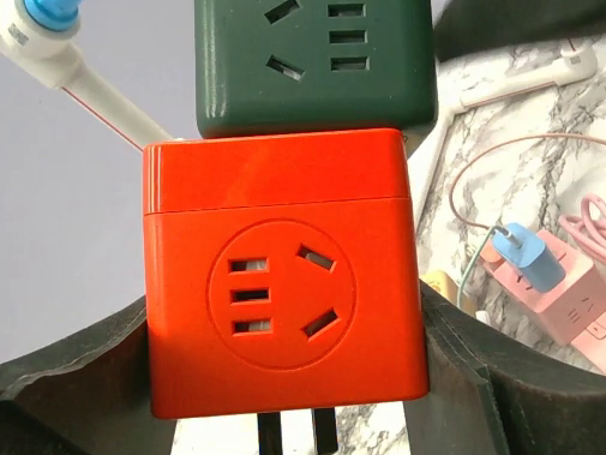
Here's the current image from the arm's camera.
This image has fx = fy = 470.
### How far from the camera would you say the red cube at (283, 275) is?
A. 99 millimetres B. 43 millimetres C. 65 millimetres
A

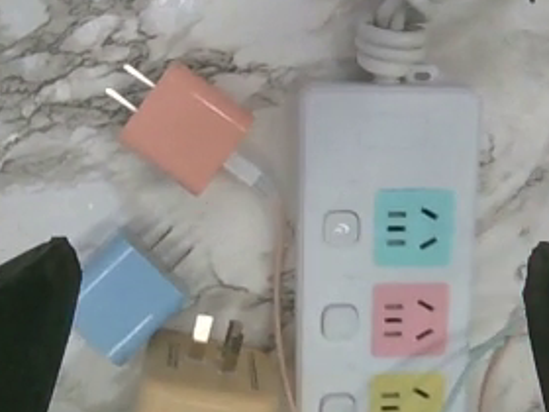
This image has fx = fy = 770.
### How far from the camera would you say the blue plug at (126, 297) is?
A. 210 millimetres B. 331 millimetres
B

